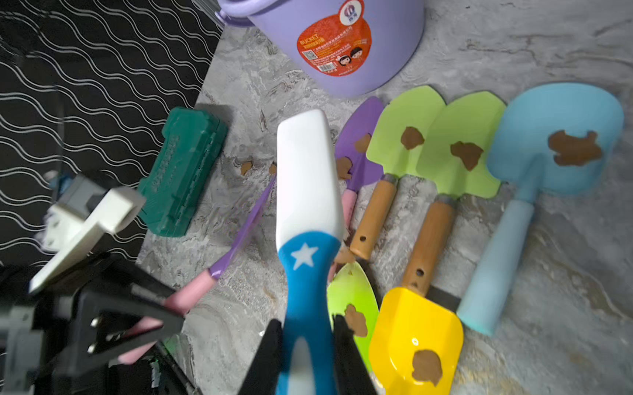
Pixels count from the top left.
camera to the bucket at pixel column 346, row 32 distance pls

Roughly 24.1 centimeters

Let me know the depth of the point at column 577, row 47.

Roughly 22.7 centimeters

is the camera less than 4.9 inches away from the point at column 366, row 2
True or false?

False

